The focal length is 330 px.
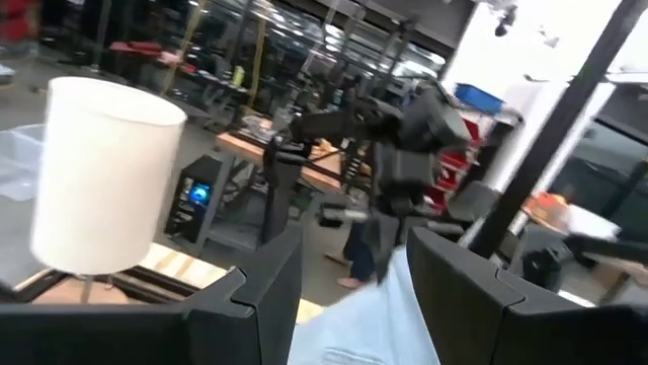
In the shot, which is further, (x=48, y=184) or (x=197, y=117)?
(x=197, y=117)

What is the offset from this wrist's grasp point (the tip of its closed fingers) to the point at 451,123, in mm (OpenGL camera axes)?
(136, 92, -275)

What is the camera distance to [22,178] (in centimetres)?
197.2

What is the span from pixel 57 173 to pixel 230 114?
412.2 centimetres

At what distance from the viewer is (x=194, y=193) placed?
2148 mm

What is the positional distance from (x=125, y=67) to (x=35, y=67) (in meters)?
0.888

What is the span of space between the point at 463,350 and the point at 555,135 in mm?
566

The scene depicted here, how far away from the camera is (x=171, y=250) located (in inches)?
32.82

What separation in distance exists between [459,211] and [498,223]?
0.294m

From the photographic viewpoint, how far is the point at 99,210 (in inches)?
17.15

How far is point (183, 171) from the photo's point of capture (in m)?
2.133

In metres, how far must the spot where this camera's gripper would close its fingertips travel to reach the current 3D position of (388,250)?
0.264

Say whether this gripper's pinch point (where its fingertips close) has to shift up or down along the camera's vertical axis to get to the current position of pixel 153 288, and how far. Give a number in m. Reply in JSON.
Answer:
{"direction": "down", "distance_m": 0.198}

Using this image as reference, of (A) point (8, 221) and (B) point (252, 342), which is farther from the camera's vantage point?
(A) point (8, 221)

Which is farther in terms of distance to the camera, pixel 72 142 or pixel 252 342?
pixel 72 142

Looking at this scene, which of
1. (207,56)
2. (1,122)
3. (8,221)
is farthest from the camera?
(207,56)

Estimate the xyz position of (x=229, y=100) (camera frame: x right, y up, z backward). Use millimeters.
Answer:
(-1279, 1100, -4267)

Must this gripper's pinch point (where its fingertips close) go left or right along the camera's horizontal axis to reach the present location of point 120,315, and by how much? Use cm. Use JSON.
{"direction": "left", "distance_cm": 3.3}

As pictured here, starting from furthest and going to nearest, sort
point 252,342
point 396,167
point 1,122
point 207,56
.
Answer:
point 207,56
point 1,122
point 396,167
point 252,342

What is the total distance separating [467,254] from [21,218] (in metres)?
2.422

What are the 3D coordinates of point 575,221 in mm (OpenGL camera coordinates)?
(1959, -286, -2556)

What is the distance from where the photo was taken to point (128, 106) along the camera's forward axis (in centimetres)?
44.6

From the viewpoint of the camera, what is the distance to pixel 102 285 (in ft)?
2.035

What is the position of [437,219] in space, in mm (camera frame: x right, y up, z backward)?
(129, -40, -382)

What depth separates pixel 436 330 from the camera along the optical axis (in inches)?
3.31

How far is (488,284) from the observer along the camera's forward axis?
0.066 metres

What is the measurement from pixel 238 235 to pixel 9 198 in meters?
1.314
